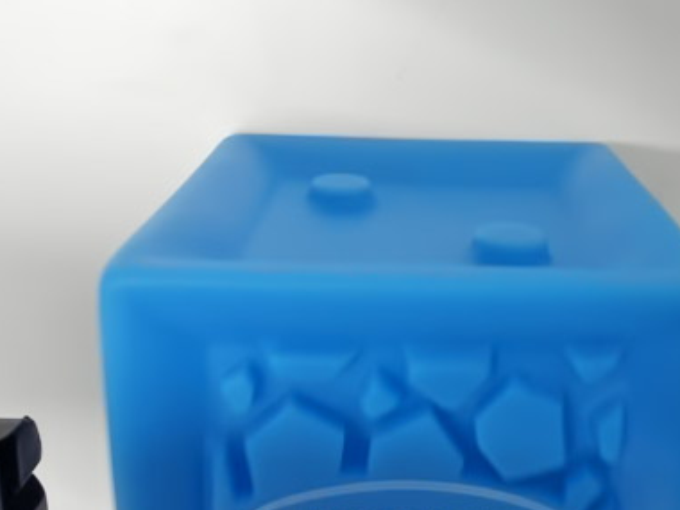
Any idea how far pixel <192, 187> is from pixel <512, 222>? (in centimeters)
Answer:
3.7
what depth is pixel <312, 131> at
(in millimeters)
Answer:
127
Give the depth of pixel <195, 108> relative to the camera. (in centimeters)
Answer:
12.7
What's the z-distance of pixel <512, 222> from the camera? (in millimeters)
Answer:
96
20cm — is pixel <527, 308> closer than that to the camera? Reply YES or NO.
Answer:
YES
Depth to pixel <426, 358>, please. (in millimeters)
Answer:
82
